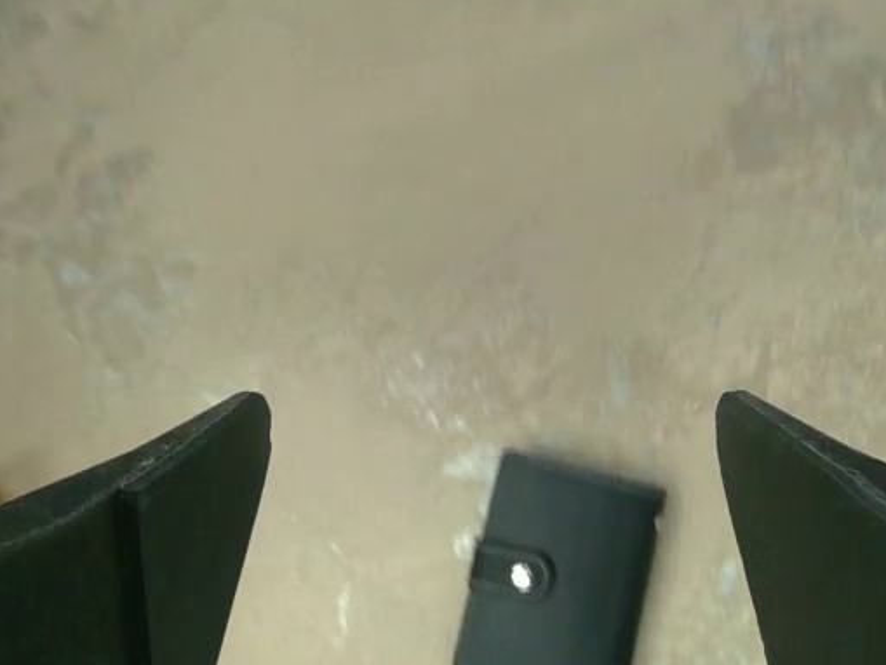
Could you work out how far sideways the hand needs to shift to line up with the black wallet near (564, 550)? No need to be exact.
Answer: That's 0.03 m to the right.
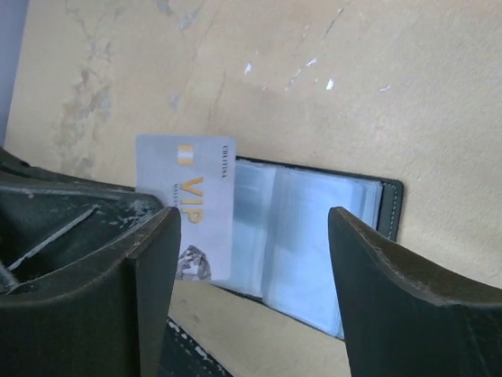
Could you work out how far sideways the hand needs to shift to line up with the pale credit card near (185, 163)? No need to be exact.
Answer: That's 0.04 m to the left.
